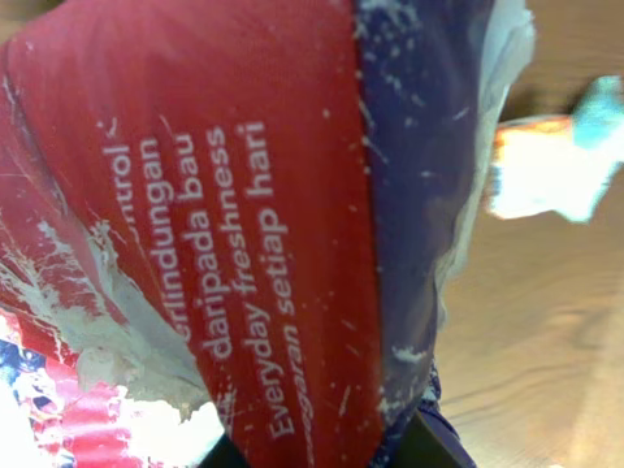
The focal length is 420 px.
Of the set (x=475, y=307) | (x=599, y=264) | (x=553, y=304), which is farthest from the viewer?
(x=599, y=264)

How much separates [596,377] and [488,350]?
0.995 feet

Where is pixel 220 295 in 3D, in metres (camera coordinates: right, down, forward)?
(-0.014, 0.009, 0.063)

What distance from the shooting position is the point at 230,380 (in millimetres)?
62

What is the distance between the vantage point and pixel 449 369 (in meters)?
0.408

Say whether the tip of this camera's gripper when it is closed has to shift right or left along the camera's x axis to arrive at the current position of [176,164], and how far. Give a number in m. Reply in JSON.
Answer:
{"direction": "left", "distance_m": 0.019}

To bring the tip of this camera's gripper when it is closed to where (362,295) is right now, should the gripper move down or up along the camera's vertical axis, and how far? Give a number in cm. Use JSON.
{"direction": "up", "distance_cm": 2.6}

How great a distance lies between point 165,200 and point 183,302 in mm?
15

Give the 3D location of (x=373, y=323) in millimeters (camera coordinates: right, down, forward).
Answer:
(9, 13, 60)

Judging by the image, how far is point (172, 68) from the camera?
5.8 centimetres

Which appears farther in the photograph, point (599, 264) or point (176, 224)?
point (599, 264)

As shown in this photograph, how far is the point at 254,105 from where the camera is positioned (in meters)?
0.057

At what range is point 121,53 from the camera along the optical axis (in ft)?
0.198

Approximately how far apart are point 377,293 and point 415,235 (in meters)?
0.010

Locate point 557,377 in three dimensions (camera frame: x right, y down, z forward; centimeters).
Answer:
(31.8, 18.6, 54.1)

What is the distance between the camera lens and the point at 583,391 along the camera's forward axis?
604mm

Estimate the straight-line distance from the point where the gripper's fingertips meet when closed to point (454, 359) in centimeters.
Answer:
35.2

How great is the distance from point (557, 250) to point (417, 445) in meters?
0.464

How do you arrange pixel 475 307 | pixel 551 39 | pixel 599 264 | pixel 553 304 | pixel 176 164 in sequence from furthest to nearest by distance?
pixel 599 264, pixel 553 304, pixel 475 307, pixel 551 39, pixel 176 164

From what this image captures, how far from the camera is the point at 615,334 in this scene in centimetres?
58.1

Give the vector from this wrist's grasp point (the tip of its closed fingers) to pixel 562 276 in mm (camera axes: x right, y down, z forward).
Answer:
(282, 13, 377)

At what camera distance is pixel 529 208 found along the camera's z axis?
358 mm

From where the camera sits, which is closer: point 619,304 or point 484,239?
point 484,239

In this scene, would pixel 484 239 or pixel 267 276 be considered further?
pixel 484 239

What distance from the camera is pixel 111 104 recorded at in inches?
2.40

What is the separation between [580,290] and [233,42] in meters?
0.568
